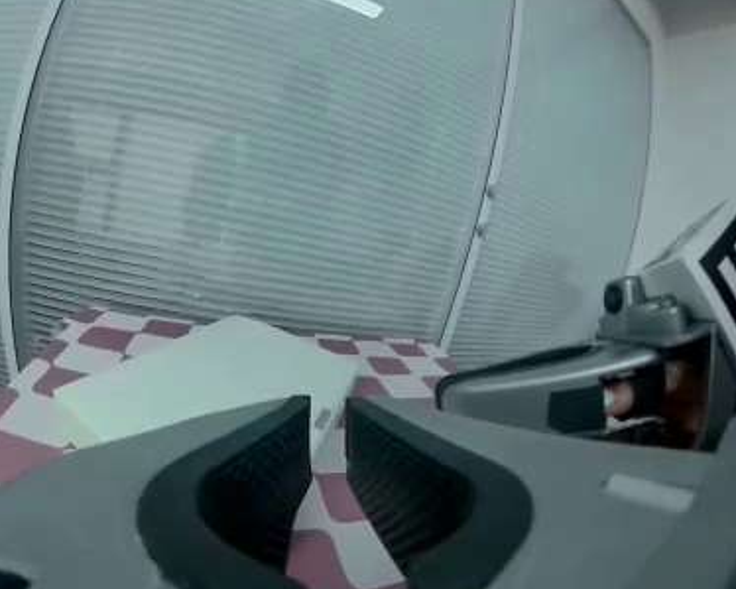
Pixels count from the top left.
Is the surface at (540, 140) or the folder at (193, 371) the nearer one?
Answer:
I'd say the folder at (193, 371).
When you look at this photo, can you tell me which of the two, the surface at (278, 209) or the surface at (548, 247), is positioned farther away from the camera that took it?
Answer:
Looks like the surface at (548, 247).
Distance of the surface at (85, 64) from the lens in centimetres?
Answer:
31.7 centimetres.
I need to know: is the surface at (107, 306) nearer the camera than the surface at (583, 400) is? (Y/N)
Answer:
N
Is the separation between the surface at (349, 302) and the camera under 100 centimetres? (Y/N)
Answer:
Y
